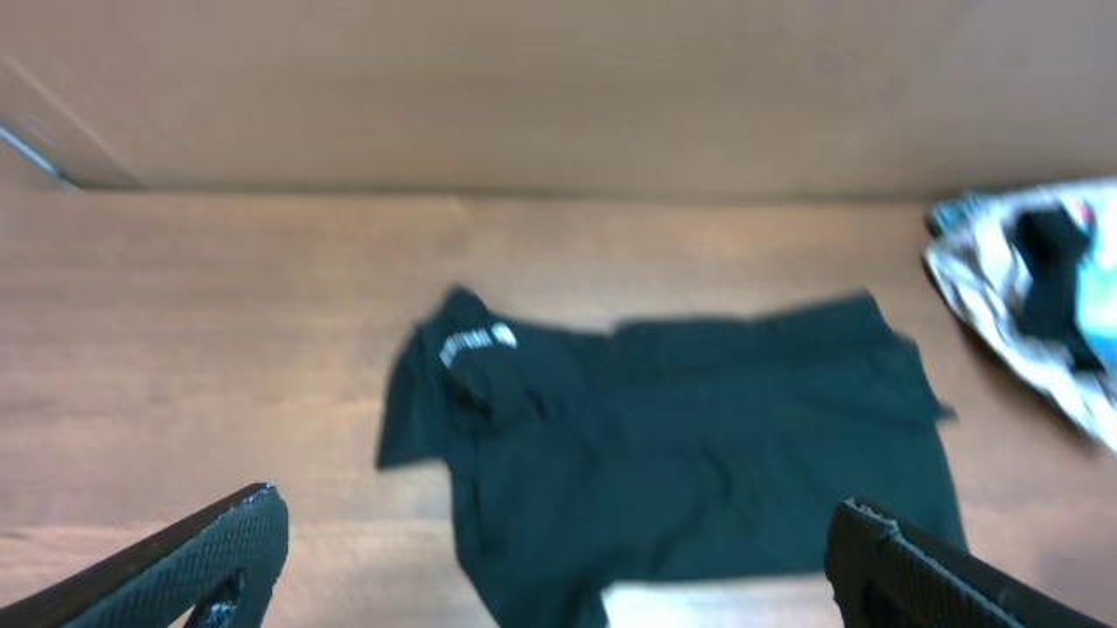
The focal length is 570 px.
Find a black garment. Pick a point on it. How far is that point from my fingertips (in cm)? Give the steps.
Where the fingertips would meet: at (554, 515), depth ≈ 9.5 cm
Black garment: at (657, 447), depth ≈ 56.5 cm
Ahead = object depth - fingertip depth = 56.5 - 9.5 = 47.0 cm
Right of the fingertips ≈ 9.7 cm
Down from the fingertips ≈ 9.8 cm
Distance = √(ahead² + right² + down²) = √(47.0² + 9.7² + 9.8²) = 49.0 cm
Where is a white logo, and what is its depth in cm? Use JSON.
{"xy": [475, 339], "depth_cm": 52.5}
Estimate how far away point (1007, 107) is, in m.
0.57
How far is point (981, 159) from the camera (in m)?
0.65
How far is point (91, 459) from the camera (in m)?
0.53
